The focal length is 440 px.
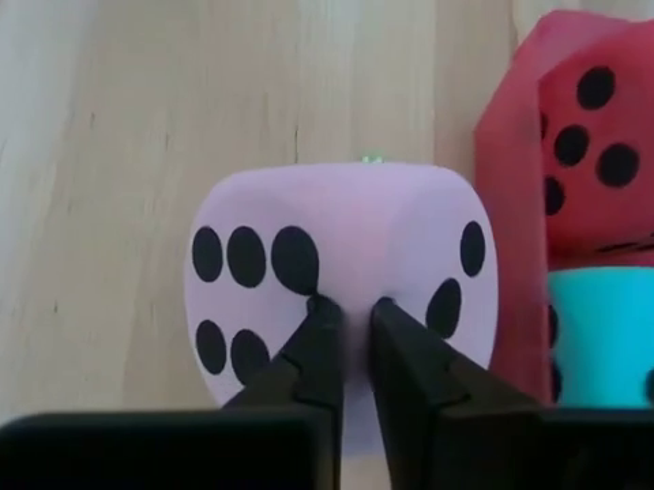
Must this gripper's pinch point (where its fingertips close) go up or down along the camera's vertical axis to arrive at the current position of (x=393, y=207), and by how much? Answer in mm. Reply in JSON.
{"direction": "up", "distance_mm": 27}

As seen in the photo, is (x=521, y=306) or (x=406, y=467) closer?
(x=406, y=467)

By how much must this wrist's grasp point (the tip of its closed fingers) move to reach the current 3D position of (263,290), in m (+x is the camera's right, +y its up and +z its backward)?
(-0.026, 0.005, -0.013)

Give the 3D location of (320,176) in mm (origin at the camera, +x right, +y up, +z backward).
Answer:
(-2, 18, -117)

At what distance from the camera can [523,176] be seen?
183 mm

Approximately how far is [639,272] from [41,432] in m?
0.170

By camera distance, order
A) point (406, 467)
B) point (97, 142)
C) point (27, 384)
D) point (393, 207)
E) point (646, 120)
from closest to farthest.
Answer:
1. point (406, 467)
2. point (393, 207)
3. point (646, 120)
4. point (27, 384)
5. point (97, 142)

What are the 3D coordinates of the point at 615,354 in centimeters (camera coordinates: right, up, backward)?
(9.2, -3.5, -14.2)

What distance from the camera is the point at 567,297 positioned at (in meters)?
0.157

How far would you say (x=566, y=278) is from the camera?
0.521 feet

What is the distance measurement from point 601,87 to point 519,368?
11.2cm

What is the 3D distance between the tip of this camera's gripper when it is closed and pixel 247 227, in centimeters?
4.1

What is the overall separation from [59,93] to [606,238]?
0.262 meters

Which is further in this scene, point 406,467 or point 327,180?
point 327,180

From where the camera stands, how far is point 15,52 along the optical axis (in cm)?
21.8

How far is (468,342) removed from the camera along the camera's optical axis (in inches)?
5.24

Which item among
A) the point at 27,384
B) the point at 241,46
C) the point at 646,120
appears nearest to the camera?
the point at 646,120

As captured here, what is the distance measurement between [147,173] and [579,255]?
0.673 feet

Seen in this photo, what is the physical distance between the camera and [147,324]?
0.197m

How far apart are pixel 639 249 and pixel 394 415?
0.172 metres

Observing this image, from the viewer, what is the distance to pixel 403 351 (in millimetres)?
76

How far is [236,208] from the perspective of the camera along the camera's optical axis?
12.9 cm

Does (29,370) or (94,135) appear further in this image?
(94,135)

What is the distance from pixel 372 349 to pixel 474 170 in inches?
6.80

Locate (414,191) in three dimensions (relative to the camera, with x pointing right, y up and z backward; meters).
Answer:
(0.023, 0.014, -0.115)

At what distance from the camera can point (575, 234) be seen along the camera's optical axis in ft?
0.617

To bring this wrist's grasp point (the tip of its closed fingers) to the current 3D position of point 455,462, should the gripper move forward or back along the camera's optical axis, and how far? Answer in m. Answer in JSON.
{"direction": "back", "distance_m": 0.054}
